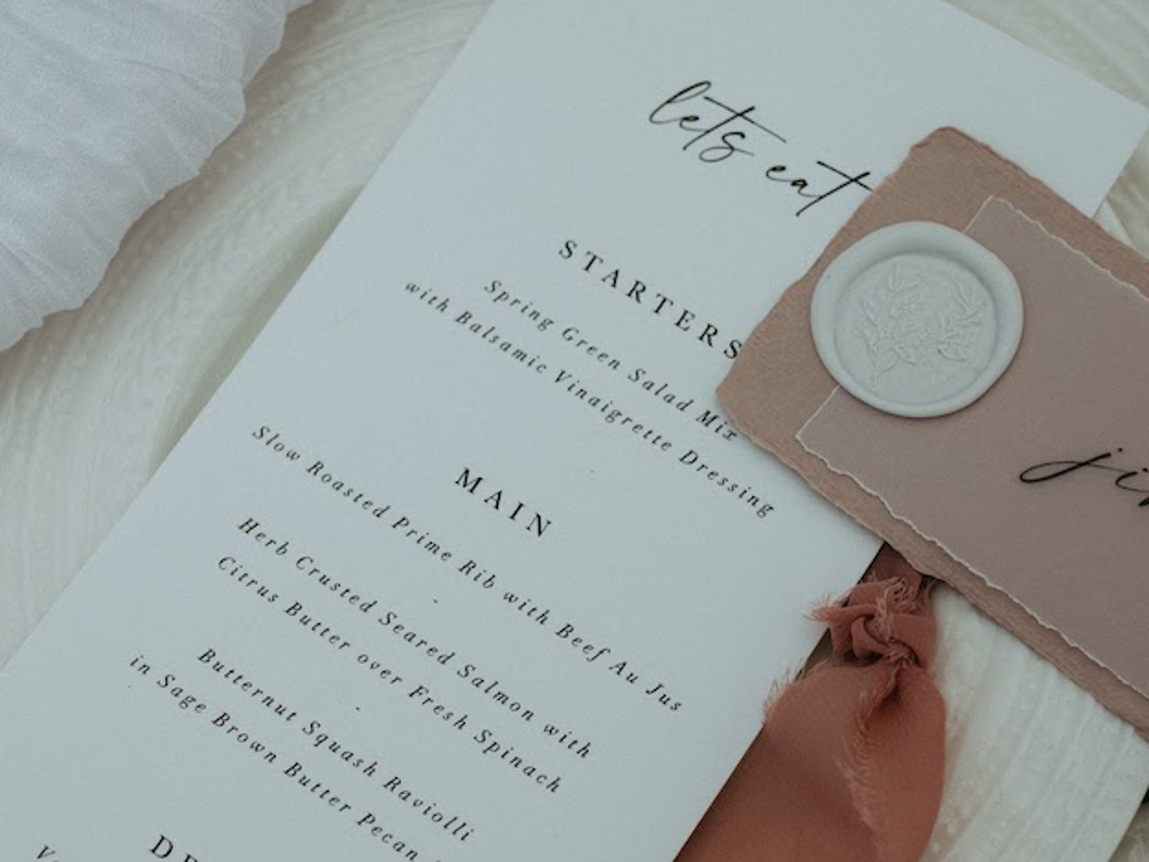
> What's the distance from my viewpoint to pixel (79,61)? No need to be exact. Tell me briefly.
Measured from the camera, pixel (79,61) is 30 cm away.
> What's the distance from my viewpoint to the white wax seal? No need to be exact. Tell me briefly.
Measured from the camera, the white wax seal is 30 cm away.
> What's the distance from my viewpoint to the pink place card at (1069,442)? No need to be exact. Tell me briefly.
Measured from the camera, the pink place card at (1069,442) is 29 cm away.
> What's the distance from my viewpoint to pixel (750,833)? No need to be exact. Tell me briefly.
Measured from the camera, pixel (750,833) is 29 cm away.
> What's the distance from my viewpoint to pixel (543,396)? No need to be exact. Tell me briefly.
Measured from the camera, pixel (543,396) is 31 cm away.
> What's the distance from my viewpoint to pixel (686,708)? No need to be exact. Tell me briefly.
Measured from the camera, pixel (686,708) is 29 cm away.
